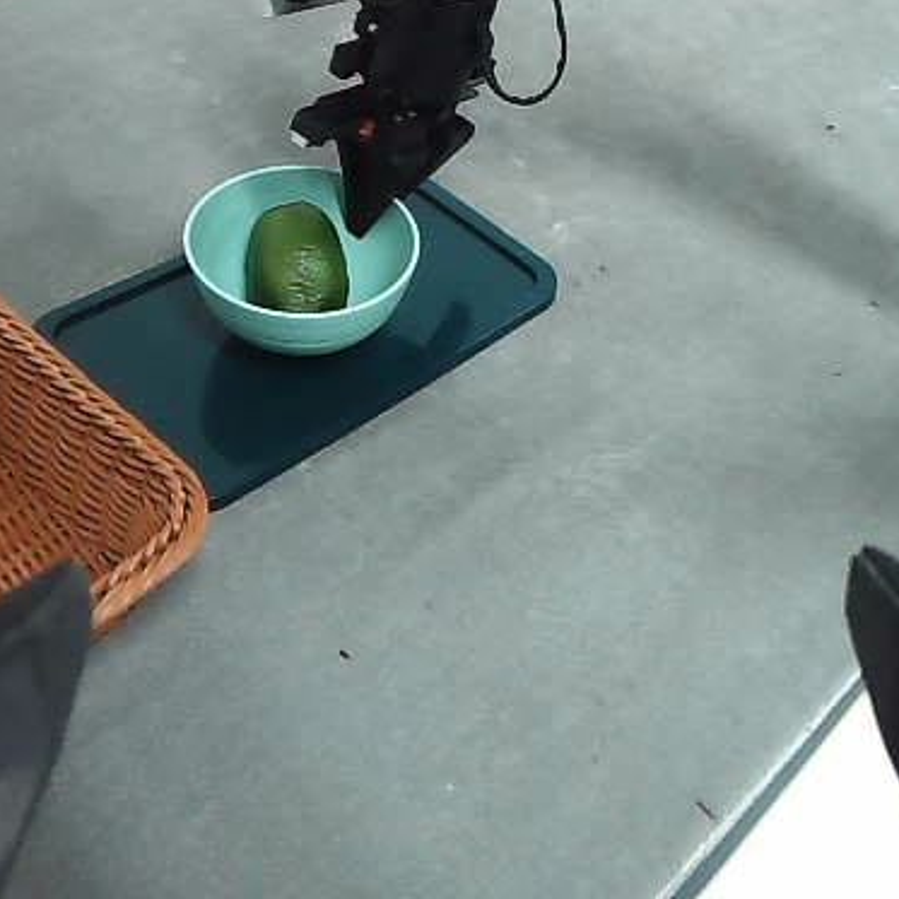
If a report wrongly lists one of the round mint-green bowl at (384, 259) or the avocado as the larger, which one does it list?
the avocado
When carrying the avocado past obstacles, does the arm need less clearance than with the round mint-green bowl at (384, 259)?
yes
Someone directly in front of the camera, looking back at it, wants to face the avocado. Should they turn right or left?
right
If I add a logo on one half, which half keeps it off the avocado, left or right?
right
